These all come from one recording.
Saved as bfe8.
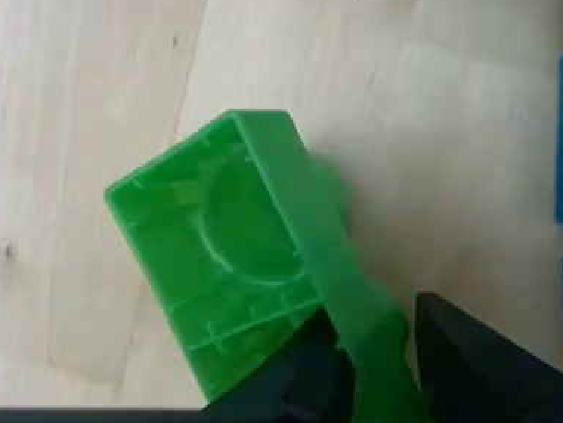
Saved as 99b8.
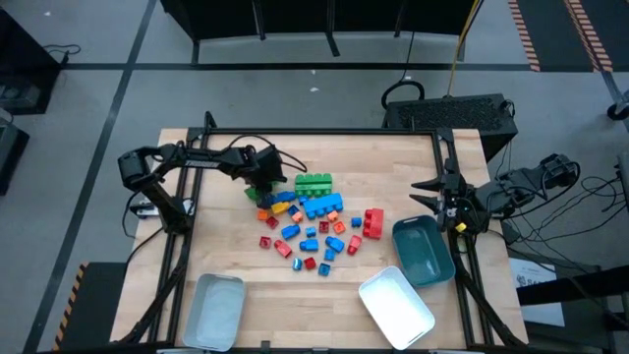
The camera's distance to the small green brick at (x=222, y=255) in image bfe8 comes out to 93 mm.
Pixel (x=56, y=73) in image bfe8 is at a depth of 113 mm.
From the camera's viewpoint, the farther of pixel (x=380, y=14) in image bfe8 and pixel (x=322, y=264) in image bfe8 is pixel (x=380, y=14) in image bfe8.
